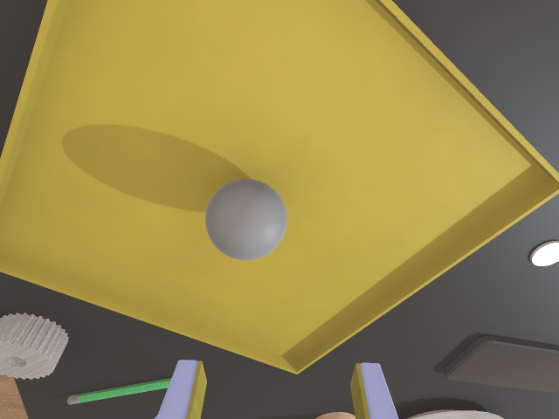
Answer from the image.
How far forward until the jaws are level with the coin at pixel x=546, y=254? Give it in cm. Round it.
around 11 cm
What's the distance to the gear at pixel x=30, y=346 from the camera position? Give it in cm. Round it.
around 24 cm
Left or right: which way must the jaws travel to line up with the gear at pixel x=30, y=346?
left
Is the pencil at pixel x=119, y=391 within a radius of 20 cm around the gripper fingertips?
nope
